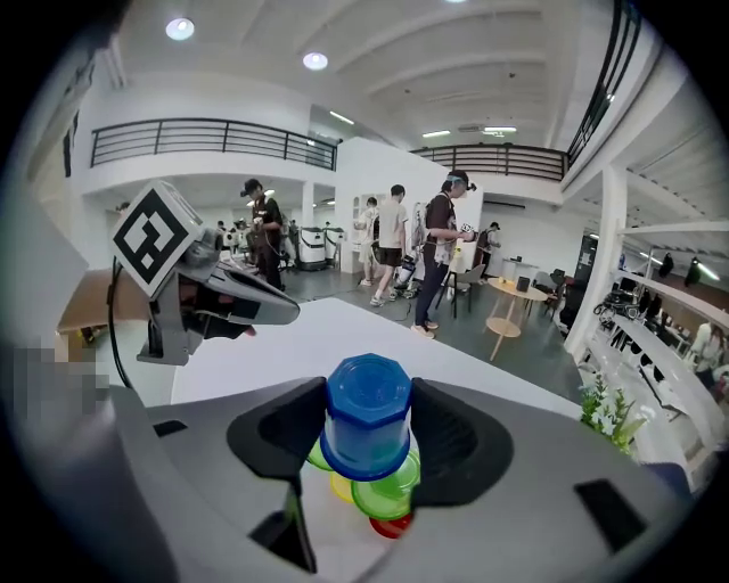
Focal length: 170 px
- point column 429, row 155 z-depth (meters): 4.2
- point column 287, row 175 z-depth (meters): 3.9
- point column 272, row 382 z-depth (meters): 0.3
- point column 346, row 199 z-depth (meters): 4.6
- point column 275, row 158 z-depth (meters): 3.5
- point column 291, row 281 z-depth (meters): 3.6
